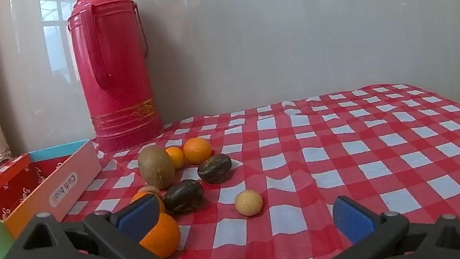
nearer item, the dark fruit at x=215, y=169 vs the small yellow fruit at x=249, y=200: The small yellow fruit
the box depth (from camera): 0.26 metres
